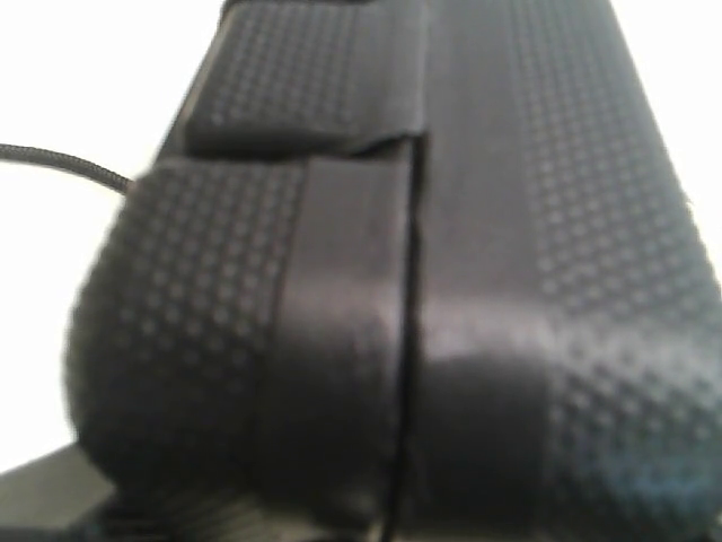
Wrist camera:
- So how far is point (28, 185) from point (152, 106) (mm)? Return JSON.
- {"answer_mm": 80}
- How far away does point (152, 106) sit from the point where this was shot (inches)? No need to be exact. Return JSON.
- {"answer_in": 12}
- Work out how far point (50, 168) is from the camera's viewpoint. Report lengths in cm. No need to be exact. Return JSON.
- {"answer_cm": 25}
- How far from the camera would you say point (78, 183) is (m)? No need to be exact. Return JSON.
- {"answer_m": 0.25}
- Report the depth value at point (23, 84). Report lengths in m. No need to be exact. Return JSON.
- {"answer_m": 0.27}
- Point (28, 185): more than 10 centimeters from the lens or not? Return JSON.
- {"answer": true}
